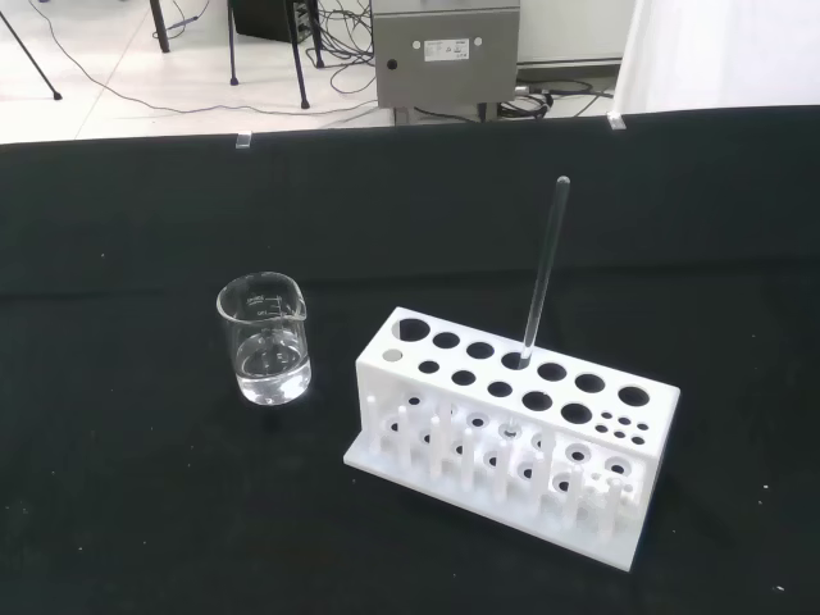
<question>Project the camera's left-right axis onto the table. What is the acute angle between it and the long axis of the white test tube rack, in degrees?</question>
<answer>27</answer>
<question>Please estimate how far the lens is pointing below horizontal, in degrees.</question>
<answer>40</answer>
